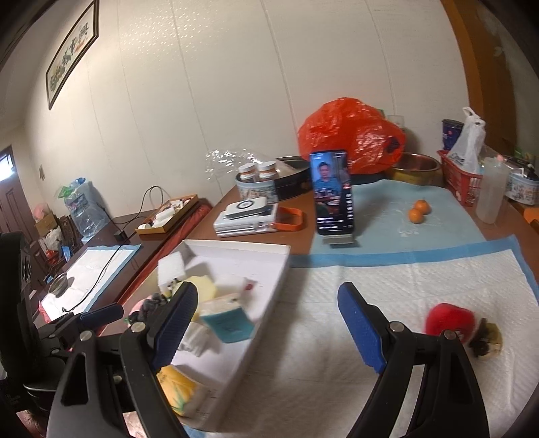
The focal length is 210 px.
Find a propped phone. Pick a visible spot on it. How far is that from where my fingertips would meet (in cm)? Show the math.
Where the fingertips would meet: at (269, 284), depth ≈ 12.9 cm
Propped phone: at (332, 192), depth ≈ 37.5 cm
Ahead = object depth − fingertip depth = 37.5 − 12.9 = 24.6 cm
Right of the fingertips ≈ 12.0 cm
Down from the fingertips ≈ -10.2 cm
Distance = √(ahead² + right² + down²) = √(24.6² + 12.0² + (-10.2)²) = 29.2 cm
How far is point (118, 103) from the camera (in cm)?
77.6
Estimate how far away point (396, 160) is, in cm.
44.3
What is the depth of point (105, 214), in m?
1.279
